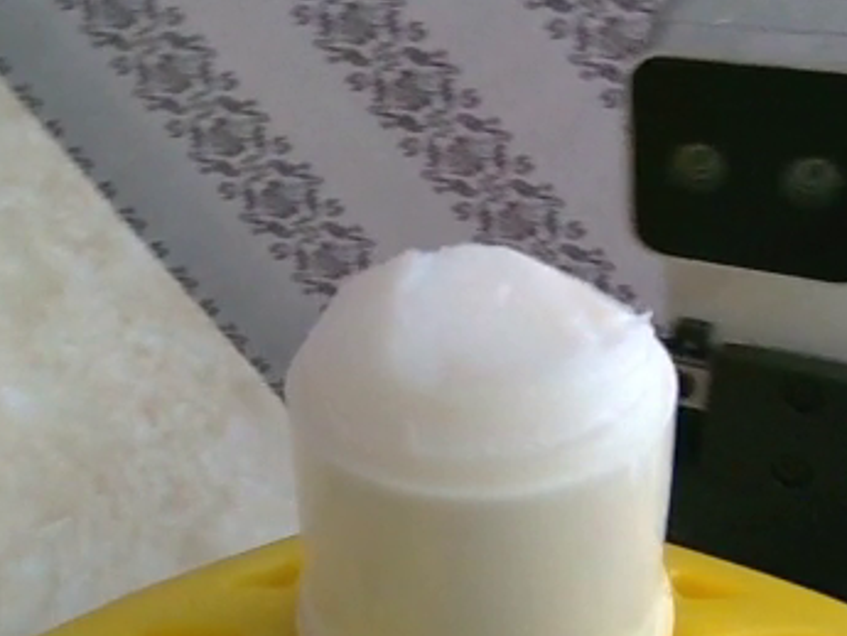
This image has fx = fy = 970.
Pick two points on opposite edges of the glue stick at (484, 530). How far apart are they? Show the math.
Physical size ~ 2.1 cm
Endpoints: (303, 530), (664, 530)
Size in the image = 664 - 303 = 361 px
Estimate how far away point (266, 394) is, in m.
0.687
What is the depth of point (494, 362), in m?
0.051
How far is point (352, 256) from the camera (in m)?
0.726
